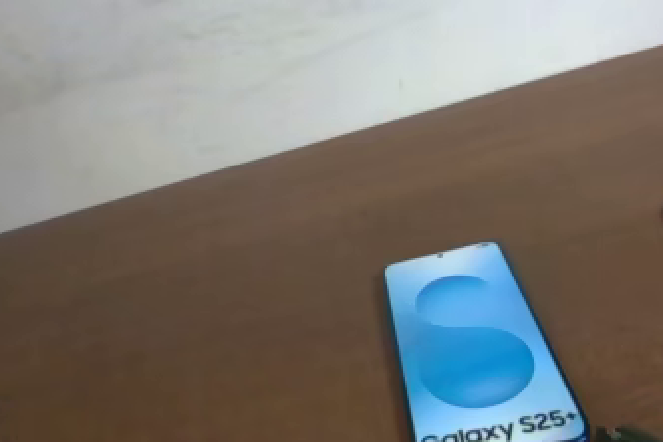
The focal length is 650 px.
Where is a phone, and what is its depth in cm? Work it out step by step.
Location: (491, 403)
Edges: (402, 372), (548, 343)
Size in pixels = √((548 - 402)² + (372 - 343)²) = 149 px
Actual size ≈ 7.4 cm
Depth = focal length · actual size / size in pixels = 650 · 7.4 / 149 = 32.3 cm
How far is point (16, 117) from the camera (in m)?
0.591
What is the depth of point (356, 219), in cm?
48.4
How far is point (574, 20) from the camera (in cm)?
59.5
